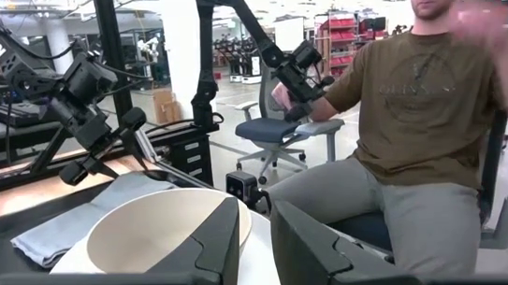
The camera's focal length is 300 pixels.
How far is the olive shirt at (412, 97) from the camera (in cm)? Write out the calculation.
Actual size ≈ 32.0 cm
Opposite edges: (409, 184), (415, 36)
Apparent size = sqrt((415 - 409)^2 + (184 - 36)^2) = 148 px
Distance = focal length * actual size / apparent size = 300 * 32.0 / 148 = 64.9 cm
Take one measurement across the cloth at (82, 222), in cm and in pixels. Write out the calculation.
Actual size ≈ 23.6 cm
Opposite edges: (27, 255), (156, 180)
Apparent size = sqrt((156 - 27)^2 + (255 - 180)^2) = 149 px
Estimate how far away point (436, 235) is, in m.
0.564
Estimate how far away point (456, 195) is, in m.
0.609
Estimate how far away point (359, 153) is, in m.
0.774
